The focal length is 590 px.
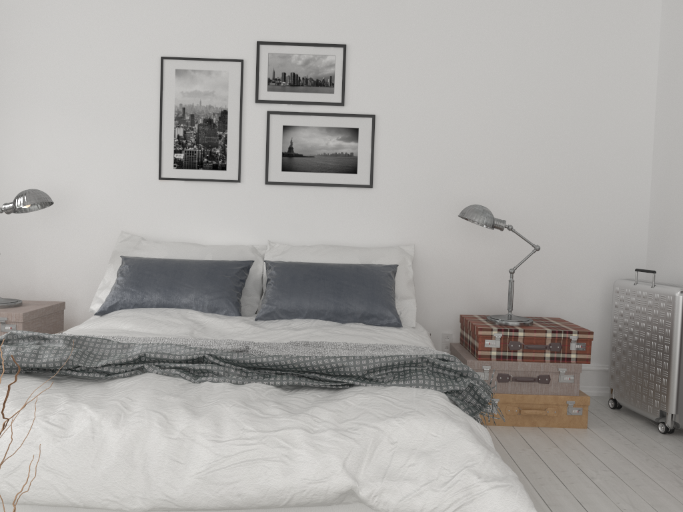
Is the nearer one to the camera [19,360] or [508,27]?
[19,360]

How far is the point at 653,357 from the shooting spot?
3374mm

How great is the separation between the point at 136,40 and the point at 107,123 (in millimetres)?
583

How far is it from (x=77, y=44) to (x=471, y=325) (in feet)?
10.3

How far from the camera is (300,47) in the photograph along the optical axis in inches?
154

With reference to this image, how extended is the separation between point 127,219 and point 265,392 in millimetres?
2387

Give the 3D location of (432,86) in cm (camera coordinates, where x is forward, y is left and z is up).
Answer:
(394, -61, 113)

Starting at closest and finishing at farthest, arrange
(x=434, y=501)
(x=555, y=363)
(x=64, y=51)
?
(x=434, y=501) < (x=555, y=363) < (x=64, y=51)

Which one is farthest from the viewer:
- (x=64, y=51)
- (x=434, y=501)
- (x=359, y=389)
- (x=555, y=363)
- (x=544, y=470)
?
(x=64, y=51)

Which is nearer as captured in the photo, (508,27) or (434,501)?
(434,501)

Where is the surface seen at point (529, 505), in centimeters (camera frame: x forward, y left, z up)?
(159, -51, -67)

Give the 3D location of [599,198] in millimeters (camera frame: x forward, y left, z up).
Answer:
(3986, -1742, 389)

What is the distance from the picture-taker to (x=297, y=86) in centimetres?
393

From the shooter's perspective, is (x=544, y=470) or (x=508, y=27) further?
(x=508, y=27)

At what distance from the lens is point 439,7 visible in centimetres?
392

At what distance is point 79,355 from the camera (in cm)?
216

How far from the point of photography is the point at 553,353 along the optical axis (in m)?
3.32

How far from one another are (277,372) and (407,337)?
3.63 feet

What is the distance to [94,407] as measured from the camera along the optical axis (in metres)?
1.82

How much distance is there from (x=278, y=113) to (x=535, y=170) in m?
1.77

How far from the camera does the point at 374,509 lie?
165 cm

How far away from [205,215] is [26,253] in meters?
1.23

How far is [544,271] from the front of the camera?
4007 mm
